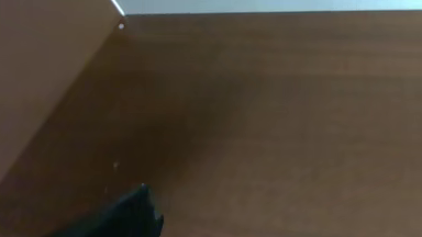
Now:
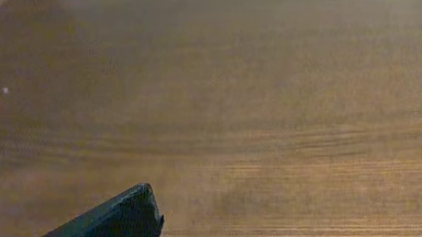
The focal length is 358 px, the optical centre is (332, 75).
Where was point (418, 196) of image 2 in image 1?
out of view
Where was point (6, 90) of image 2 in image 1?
[115, 165]
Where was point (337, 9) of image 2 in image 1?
[384, 110]
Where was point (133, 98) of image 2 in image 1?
[216, 192]
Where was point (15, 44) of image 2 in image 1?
[113, 111]
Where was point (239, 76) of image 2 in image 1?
[299, 181]
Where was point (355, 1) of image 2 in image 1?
[400, 102]
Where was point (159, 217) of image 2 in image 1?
on the gripper
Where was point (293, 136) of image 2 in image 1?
out of view
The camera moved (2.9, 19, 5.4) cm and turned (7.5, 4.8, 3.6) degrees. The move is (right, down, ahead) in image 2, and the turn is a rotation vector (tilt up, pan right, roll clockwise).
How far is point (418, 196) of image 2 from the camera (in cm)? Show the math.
In image 1: out of view, so can't triangulate
Depth by eye: about 24.6 cm
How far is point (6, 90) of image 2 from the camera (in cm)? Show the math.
In image 1: (115, 165)
Lens distortion: too large to triangulate
Depth by eye: about 38.9 cm
